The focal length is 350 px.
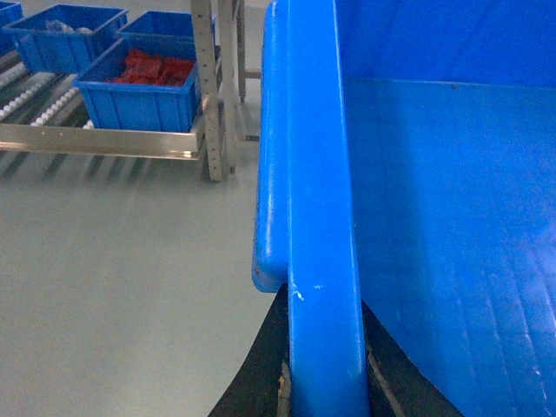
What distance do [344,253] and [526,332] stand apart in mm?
227

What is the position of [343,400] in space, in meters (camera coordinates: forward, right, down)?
(0.064, 0.010, 0.034)

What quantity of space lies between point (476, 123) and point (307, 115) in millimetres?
259

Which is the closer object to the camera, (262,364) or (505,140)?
(262,364)

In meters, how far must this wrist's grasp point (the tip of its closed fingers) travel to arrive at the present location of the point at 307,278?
0.029

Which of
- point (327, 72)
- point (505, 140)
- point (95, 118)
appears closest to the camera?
point (327, 72)

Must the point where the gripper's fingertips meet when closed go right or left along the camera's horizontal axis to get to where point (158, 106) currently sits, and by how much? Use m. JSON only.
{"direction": "left", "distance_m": 0.409}

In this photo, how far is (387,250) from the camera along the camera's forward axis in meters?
0.251

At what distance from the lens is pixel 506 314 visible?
0.234 meters

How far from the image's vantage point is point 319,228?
3.06 inches

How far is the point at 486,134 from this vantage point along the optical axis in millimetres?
289

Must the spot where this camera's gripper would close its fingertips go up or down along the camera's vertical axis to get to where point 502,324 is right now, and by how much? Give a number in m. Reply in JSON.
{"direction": "down", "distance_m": 0.050}

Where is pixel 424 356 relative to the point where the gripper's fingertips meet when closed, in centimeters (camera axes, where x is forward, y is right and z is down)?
(12.0, 7.8, 6.6)

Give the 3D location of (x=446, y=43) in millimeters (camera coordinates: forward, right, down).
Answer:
(278, 126, -136)

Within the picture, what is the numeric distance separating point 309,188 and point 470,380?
0.203 metres

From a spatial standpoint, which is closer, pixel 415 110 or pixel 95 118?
pixel 415 110

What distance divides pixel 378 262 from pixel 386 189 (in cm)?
5.8

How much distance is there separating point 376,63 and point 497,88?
0.114 metres

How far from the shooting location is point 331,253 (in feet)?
0.248

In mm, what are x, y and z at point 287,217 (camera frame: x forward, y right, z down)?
(81, 0, 1)

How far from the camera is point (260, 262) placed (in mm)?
80

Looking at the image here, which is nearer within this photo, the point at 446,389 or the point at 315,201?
the point at 315,201

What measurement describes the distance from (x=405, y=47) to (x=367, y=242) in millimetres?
159

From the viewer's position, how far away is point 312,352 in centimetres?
6.8

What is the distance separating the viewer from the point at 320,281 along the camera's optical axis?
0.073 m

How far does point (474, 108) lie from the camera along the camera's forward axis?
0.981 feet

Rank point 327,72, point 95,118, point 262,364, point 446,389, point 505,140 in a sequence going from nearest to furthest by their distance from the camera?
point 262,364 < point 327,72 < point 446,389 < point 505,140 < point 95,118
